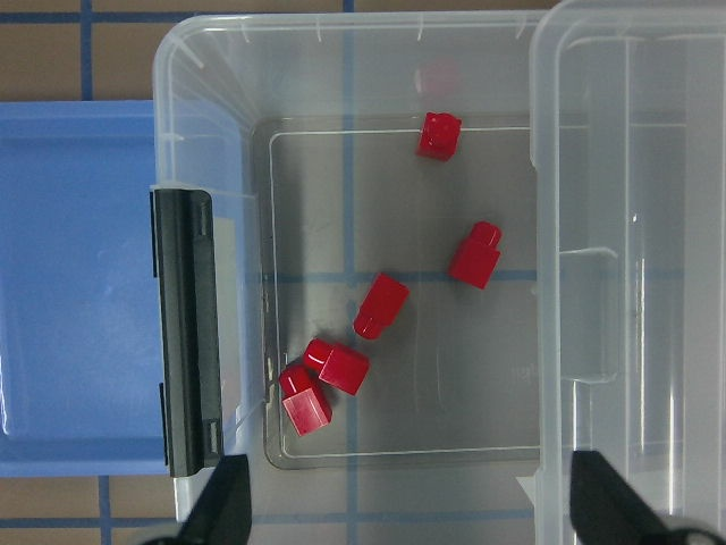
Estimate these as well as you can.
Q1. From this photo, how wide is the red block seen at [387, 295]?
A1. 31 millimetres

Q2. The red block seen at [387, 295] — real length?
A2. 58 millimetres

